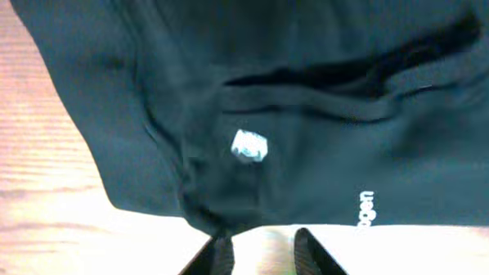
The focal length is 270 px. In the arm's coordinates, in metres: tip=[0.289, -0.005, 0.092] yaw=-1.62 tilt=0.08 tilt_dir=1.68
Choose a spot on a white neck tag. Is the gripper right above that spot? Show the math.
White neck tag: pixel (248, 146)
Where the gripper would land: (274, 131)
Gap right in the picture ≈ -0.018 m
Gap up in the picture ≈ -0.013 m
Picture right, in the arm's axes = (cos(yaw), sin(yaw)) = (cos(-1.62), sin(-1.62)) = (-0.049, -0.999)
Picture up, in the arm's axes = (-sin(yaw), cos(yaw)) = (0.999, -0.049)
Move = gap right * picture right + gap up * picture up = -0.018 * (-0.049, -0.999) + (-0.013) * (0.999, -0.049) = (-0.012, 0.019) m
New position = tip + move = (0.289, -0.005) + (-0.012, 0.019) = (0.277, 0.014) m
Length of the move = sqrt((-0.012)^2 + 0.019^2) = 0.022 m
Lined up (within 0.02 m)? 0.022 >= 0.02, so no
